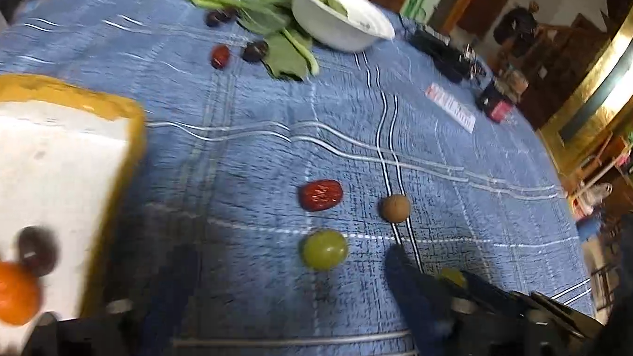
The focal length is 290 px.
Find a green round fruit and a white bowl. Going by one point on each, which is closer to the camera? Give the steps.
Green round fruit: pixel (325, 248), depth: about 16.1 cm
White bowl: pixel (345, 37), depth: about 30.3 cm
Comparison: 16.1 < 30.3
Closer: green round fruit
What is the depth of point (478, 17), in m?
3.422
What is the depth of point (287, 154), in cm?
19.7
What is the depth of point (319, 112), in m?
0.236
